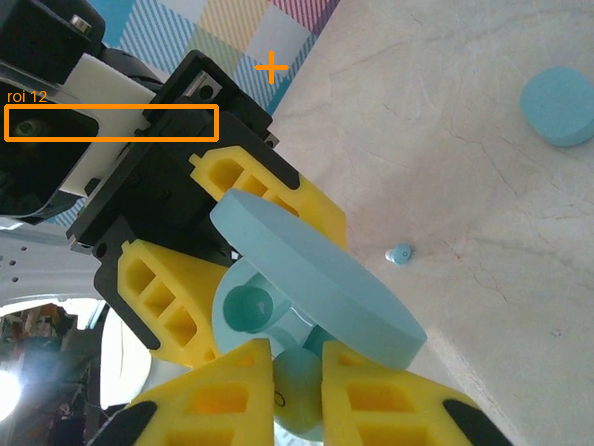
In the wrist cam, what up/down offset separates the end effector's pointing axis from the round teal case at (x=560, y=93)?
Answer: Nudge it 0.042 meters up.
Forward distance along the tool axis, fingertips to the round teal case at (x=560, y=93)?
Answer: Still 0.206 meters.
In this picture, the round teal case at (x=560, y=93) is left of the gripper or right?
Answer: Easy: right.
